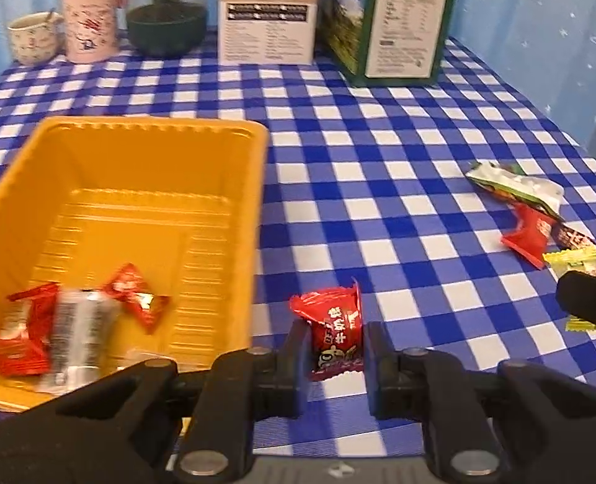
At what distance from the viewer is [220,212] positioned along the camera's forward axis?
0.406m

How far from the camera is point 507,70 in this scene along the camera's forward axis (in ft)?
2.954

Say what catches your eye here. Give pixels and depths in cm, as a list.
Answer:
- cup (33, 37): 57.6 cm
- orange tray (253, 198): 32.4 cm
- pink tin (89, 12): 57.0 cm
- green box (402, 6): 51.6 cm
- small red candy (332, 331): 14.8 cm
- dark jar (167, 0): 58.4 cm

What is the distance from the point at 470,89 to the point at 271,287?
0.457 m

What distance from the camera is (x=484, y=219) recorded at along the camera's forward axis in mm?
424

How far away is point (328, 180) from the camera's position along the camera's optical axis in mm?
449

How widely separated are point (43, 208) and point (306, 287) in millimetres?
238

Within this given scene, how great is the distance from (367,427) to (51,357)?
20.9cm

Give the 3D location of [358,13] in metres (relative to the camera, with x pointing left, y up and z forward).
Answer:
(-0.071, 0.286, 0.527)

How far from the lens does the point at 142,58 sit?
628mm

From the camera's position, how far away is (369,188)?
44.3 centimetres

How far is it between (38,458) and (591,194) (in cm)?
56.9

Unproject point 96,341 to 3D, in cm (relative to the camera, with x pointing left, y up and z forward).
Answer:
(13.4, -6.6, 28.1)

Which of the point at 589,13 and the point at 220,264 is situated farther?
the point at 589,13

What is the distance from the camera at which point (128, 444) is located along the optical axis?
6.6cm

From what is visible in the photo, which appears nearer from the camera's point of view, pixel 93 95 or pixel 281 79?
pixel 93 95

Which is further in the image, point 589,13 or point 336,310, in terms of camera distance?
point 589,13

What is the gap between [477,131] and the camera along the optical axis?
53.0cm
